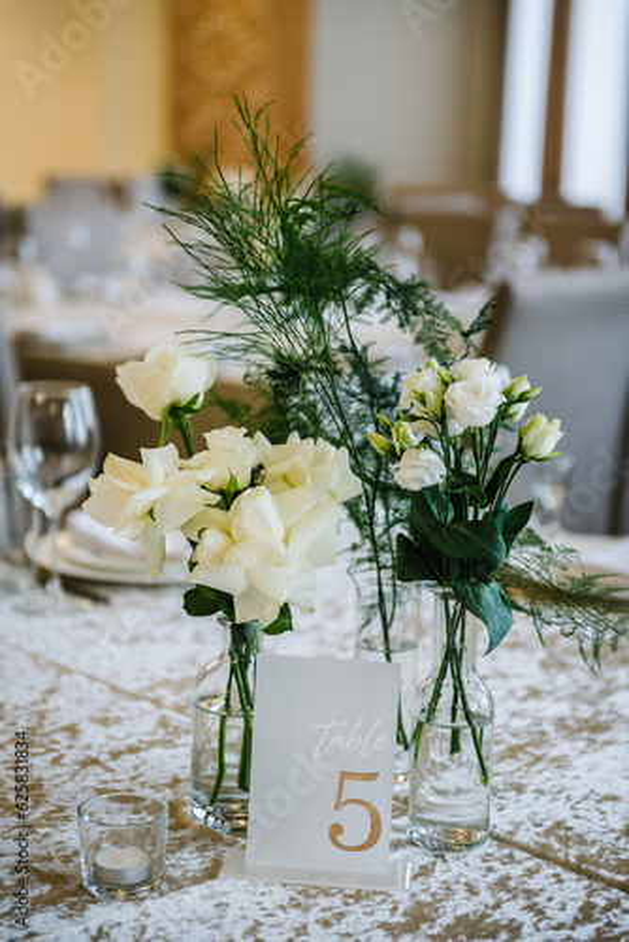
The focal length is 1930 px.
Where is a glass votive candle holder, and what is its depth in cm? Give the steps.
Position in the image: (123, 844)
Endpoints: (119, 897), (127, 794)
Apparent size = √((127 - 119)² + (897 - 794)²) = 103 px
Real size ≈ 6.5 cm
Distance = focal length × real size / apparent size = 1930 × 6.5 / 103 = 121.8 cm
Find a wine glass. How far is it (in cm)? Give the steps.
Position in the image: (53, 456)
Endpoints: (51, 379), (55, 609)
Apparent size = √((55 - 51)² + (609 - 379)²) = 230 px
Real size ≈ 20.6 cm
Distance = focal length × real size / apparent size = 1930 × 20.6 / 230 = 172.9 cm
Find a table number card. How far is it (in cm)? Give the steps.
Position in the image: (322, 767)
Endpoints: (315, 880), (328, 660)
Apparent size = √((328 - 315)² + (880 - 660)²) = 220 px
Real size ≈ 14.2 cm
Distance = focal length × real size / apparent size = 1930 × 14.2 / 220 = 124.6 cm
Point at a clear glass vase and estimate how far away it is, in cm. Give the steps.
Position in the image: (452, 739)
Endpoints: (449, 850), (451, 592)
Apparent size = √((451 - 449)² + (850 - 592)²) = 258 px
Real size ≈ 17.0 cm
Distance = focal length × real size / apparent size = 1930 × 17.0 / 258 = 127.2 cm
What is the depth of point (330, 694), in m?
1.24
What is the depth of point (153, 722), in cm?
147.5
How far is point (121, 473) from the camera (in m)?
1.24
